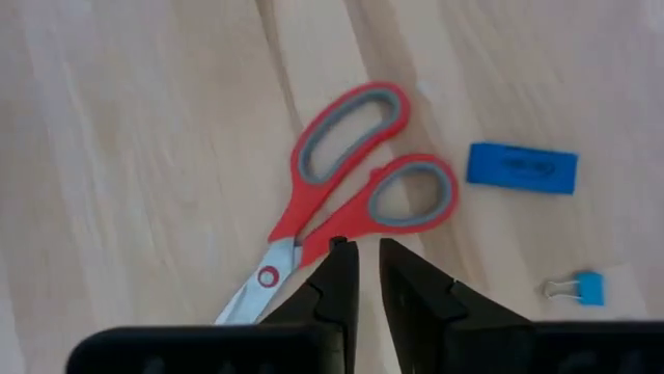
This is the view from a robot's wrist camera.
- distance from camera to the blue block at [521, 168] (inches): 6.5
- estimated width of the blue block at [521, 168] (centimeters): 2.1
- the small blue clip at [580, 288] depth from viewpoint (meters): 0.167
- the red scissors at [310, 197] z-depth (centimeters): 17.9
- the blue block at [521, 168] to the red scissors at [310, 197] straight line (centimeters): 10.7
